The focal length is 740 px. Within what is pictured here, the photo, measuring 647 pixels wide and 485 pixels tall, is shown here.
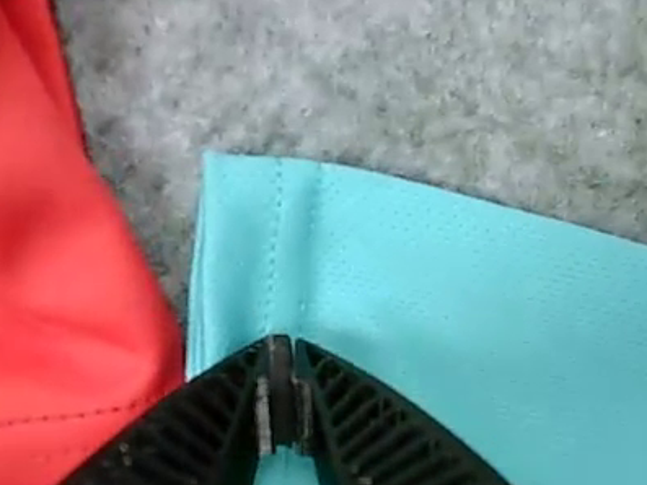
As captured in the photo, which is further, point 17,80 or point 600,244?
point 600,244

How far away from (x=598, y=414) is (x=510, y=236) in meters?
0.035

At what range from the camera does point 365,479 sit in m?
0.094

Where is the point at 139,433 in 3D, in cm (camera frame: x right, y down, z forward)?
(-2.5, 2.6, 10.0)

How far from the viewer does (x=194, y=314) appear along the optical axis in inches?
4.84

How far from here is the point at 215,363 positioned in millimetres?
116

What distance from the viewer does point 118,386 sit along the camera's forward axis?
0.361 ft

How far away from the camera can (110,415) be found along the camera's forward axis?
11.0cm

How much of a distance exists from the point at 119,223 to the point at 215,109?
1.04 inches

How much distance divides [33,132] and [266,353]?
0.160 ft

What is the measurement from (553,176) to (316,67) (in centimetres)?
4.6

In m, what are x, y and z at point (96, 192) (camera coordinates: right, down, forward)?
(-0.034, -0.007, 0.110)

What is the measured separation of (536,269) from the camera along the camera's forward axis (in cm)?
12.8

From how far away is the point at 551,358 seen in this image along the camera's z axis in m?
0.129

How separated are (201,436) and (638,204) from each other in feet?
0.283

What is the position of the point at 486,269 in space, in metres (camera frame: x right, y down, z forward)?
(0.028, 0.005, 0.127)

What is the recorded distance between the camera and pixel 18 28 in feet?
0.374

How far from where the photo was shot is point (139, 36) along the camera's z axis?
0.400 feet

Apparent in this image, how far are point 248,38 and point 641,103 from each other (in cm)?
7.0

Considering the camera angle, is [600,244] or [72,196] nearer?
[72,196]
